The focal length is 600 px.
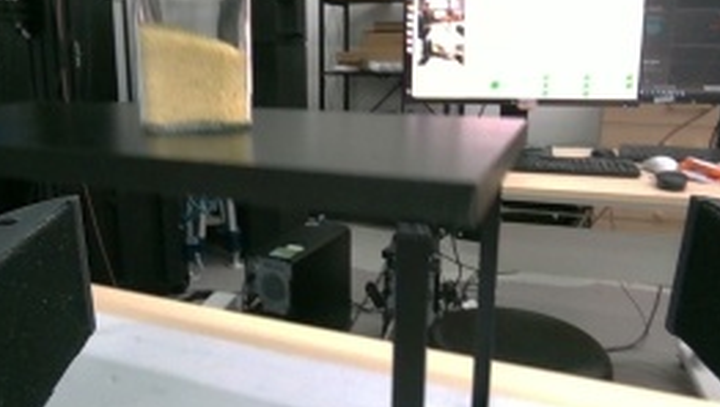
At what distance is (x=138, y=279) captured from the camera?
2102mm

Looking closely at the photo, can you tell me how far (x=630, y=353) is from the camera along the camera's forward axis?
6.148 ft

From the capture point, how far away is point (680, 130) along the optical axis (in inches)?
87.04

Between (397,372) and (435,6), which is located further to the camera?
(435,6)

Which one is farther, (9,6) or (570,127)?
(570,127)

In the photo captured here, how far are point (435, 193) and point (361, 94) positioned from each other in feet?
10.941

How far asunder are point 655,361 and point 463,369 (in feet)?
5.117

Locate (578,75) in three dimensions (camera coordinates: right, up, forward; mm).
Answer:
(557, 329, 1554)

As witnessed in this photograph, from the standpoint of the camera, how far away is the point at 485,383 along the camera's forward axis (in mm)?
418

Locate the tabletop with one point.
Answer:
[320, 155]

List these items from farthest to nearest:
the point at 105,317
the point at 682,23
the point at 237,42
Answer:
1. the point at 682,23
2. the point at 105,317
3. the point at 237,42

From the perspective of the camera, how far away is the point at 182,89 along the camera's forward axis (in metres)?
0.297

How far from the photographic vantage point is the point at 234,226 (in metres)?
2.647

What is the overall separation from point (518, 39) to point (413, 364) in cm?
150.4

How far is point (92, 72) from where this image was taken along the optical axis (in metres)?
2.286

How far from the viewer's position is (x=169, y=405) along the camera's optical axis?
44.1 centimetres

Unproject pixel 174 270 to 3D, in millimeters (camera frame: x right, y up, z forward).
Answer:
(-719, -260, 2277)

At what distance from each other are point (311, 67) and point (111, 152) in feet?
10.665
